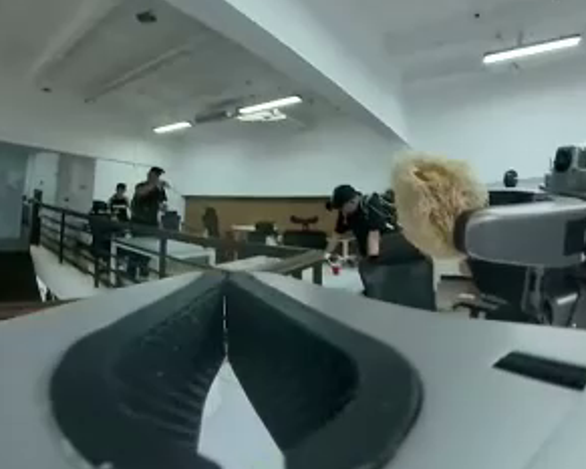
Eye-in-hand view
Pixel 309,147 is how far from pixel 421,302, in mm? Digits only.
4126

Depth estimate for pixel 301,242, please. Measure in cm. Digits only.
369.6

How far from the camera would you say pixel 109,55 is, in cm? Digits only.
343.8

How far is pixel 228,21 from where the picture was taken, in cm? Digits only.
113.2

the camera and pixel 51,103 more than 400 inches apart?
No.

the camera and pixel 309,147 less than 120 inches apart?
No.

